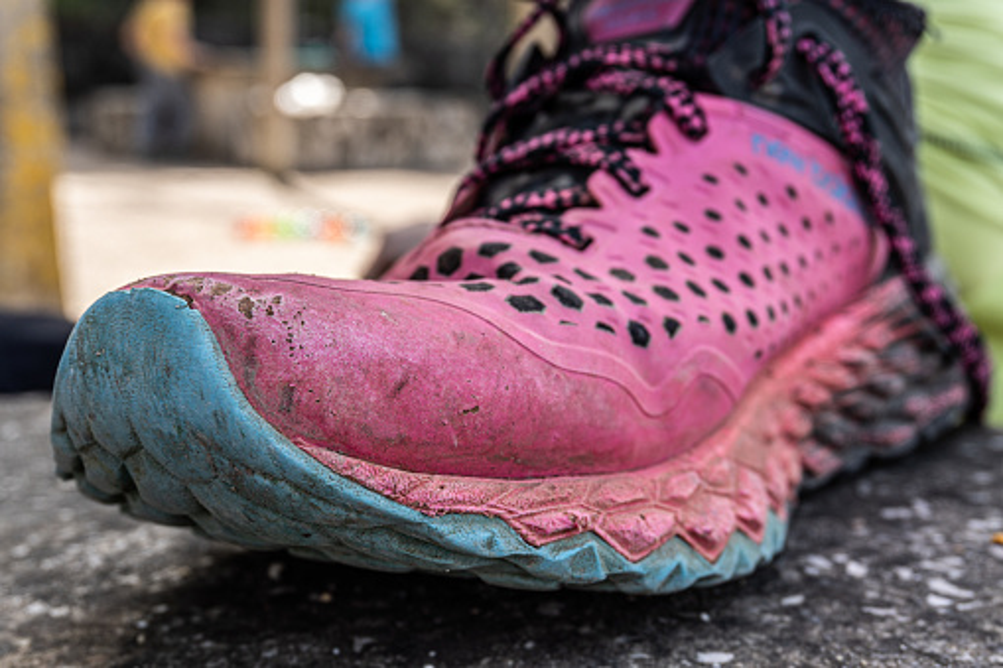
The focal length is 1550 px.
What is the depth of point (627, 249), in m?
0.329
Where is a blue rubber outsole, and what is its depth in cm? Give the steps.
Location: (278, 491)
Opposite edges: (60, 391), (745, 574)
Apparent span = √((745 − 60)² + (574 − 391)²) = 709 px
Actual span ≈ 12.0 cm
Depth = focal length × actual span / apparent span = 1550 × 12.0 / 709 = 26.2 cm
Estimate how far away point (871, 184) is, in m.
0.392
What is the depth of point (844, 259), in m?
0.385
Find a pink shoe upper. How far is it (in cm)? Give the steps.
Location: (562, 314)
Opposite edges: (255, 402), (869, 231)
Apparent span = √((869 − 255)² + (402 − 231)²) = 637 px
Actual span ≈ 12.5 cm
Depth = focal length × actual span / apparent span = 1550 × 12.5 / 637 = 30.4 cm
